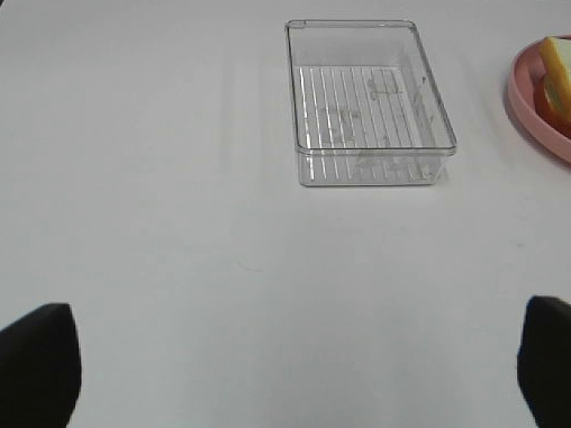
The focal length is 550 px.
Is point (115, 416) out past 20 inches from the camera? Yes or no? No
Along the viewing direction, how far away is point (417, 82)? It's 0.530 meters away.
